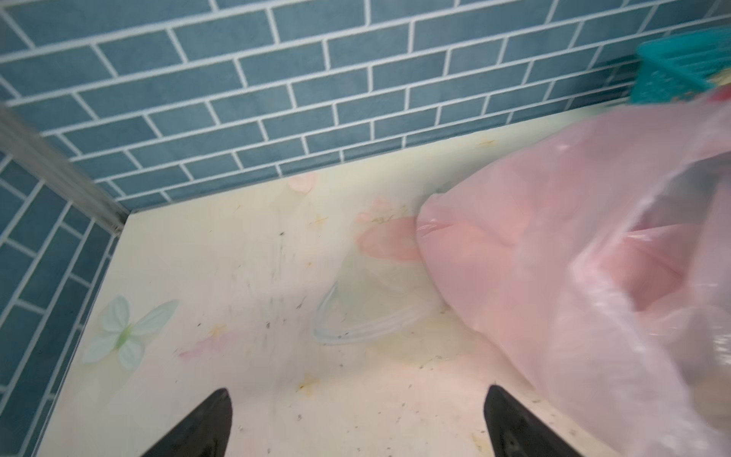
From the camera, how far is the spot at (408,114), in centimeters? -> The depth of the spot at (408,114) is 45.5 centimeters.
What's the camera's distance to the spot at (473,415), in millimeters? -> The camera is separated from the spot at (473,415) by 248 millimeters.
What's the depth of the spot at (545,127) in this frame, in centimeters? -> Measured from the camera, the spot at (545,127) is 47.1 centimeters away.
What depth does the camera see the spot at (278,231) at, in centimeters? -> From where the picture was taken, the spot at (278,231) is about 39.6 centimeters away.
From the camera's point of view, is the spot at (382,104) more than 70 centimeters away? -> nope
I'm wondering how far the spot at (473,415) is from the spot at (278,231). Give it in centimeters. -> The distance from the spot at (278,231) to the spot at (473,415) is 32.9 centimeters.
